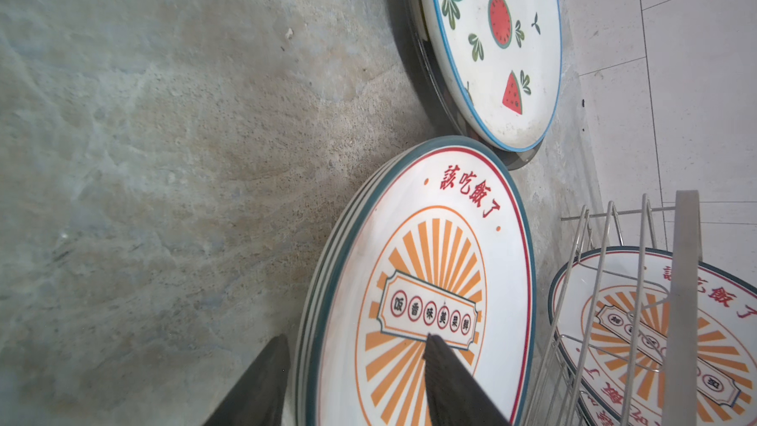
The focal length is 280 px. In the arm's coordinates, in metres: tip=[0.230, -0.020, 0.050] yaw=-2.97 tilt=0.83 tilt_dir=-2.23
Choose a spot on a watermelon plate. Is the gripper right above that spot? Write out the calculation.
Watermelon plate: at (497, 30)
Going straight down, the gripper lands at: (328, 336)
Gap right in the picture: about 0.167 m
Gap up in the picture: about 0.176 m
Picture right, in the arm's axes = (cos(yaw), sin(yaw)) = (cos(-2.97), sin(-2.97)) = (-0.985, -0.171)
Picture up, in the arm's axes = (-sin(yaw), cos(yaw)) = (0.171, -0.985)
Move = gap right * picture right + gap up * picture up = 0.167 * (-0.985, -0.171) + 0.176 * (0.171, -0.985) = (-0.134, -0.202) m
New position = tip + move = (0.230, -0.020) + (-0.134, -0.202) = (0.096, -0.222) m
Distance to move = sqrt((-0.134)^2 + (-0.202)^2) = 0.242 m
Lined up (within 0.02 m)? 0.242 >= 0.02, so no
